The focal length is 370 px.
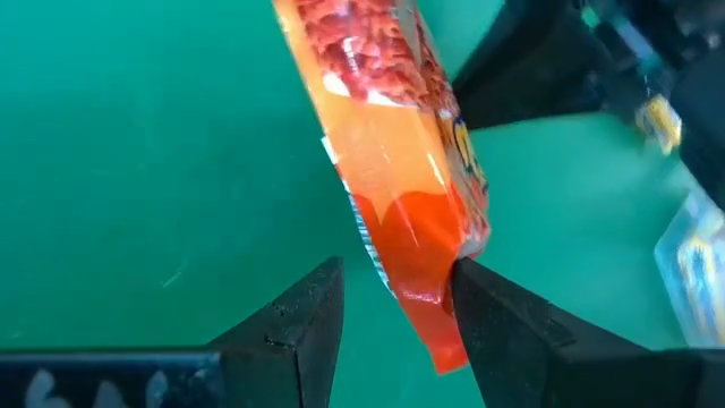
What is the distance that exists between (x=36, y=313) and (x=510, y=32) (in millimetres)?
219

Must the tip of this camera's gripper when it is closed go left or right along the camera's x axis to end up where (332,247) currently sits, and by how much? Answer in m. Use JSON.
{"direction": "left", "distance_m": 0.026}

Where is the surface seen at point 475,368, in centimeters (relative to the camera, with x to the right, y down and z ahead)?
(2.7, 3.9, 8.9)

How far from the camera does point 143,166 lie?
0.452 ft

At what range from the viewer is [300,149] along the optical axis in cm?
17.2

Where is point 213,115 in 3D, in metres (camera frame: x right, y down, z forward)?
(-0.064, -0.039, 0.153)

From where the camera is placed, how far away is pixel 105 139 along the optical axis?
0.132 metres

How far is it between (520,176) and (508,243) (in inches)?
1.92

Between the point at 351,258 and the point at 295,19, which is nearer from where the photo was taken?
the point at 295,19

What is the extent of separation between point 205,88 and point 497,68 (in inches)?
5.28

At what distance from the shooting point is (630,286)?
1.046 feet

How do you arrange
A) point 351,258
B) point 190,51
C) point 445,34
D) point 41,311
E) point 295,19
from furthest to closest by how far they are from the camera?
point 445,34
point 351,258
point 190,51
point 41,311
point 295,19

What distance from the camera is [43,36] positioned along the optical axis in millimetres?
126

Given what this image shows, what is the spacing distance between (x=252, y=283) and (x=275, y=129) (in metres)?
0.069

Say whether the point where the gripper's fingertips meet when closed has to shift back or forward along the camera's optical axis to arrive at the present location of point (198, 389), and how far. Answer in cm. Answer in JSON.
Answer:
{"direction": "back", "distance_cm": 7.3}

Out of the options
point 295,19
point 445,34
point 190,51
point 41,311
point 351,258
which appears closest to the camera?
point 295,19

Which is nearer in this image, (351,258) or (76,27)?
(76,27)

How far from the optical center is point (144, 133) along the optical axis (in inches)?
5.47

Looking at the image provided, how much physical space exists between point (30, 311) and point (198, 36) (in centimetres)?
11.7

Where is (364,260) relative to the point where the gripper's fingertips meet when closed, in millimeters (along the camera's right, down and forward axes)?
(-11, 7, 74)

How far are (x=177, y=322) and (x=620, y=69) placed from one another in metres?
0.195

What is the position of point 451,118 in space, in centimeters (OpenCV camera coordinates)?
(2.9, -3.0, 12.3)

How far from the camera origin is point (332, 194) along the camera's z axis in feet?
0.584

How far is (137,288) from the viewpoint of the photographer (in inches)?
5.25

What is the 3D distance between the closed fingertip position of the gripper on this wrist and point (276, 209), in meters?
0.075

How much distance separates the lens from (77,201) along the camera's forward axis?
12.6 cm
